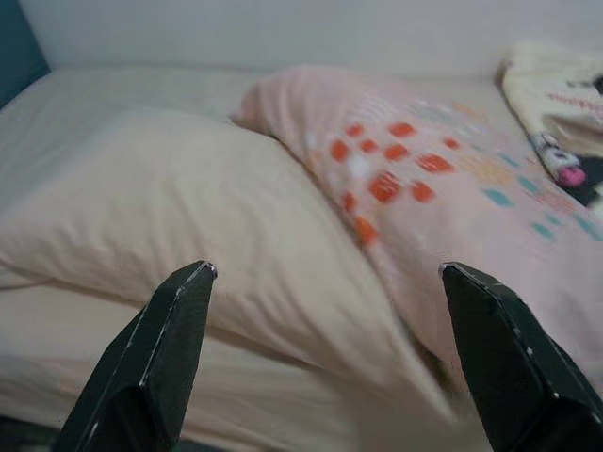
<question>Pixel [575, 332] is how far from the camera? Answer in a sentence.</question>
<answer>I'd say 12.1 in.</answer>
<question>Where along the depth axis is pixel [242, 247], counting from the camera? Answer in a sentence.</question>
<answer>Its depth is about 17.1 in.</answer>
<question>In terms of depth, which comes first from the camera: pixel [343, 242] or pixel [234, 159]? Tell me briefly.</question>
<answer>Pixel [343, 242].</answer>
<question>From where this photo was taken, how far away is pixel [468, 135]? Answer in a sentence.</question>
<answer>It's roughly 19.2 in from the lens.</answer>
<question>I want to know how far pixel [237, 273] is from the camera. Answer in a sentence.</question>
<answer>That's 16.7 in.</answer>
